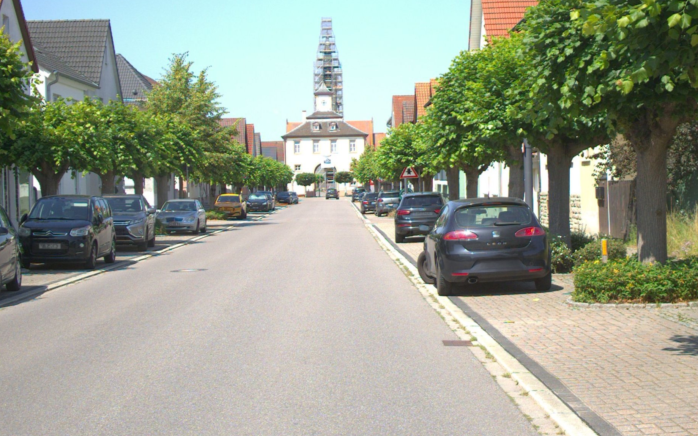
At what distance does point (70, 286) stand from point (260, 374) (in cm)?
1319

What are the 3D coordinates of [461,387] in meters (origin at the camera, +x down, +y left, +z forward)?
(1.36, -0.91, 10.51)

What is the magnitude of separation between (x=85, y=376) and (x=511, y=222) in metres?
9.72

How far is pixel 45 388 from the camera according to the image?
10512 millimetres

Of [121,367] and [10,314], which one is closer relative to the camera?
[121,367]

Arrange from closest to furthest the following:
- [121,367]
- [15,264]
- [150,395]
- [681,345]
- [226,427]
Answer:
[226,427] → [150,395] → [121,367] → [681,345] → [15,264]

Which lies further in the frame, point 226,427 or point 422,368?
point 422,368

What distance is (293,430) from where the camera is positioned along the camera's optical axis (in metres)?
8.45

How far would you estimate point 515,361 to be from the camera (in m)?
12.0

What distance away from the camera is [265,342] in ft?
44.2

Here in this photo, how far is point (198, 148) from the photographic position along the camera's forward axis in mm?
56059

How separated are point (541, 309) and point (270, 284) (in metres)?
6.37

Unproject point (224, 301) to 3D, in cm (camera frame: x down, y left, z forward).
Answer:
(120, 180, 1873)

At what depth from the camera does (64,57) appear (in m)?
55.6

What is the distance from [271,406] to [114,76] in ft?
169

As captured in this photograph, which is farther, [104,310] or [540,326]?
[104,310]

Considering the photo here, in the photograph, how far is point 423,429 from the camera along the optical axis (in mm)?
8631

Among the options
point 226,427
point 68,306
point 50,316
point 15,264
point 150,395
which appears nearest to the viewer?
point 226,427

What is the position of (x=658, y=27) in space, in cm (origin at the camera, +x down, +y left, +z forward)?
(-145, -237, 997)

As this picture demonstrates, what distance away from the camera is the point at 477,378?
11016 millimetres

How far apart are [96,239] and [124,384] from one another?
59.3 ft

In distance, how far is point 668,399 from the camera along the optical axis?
9.56m

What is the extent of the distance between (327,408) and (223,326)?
5.84 metres
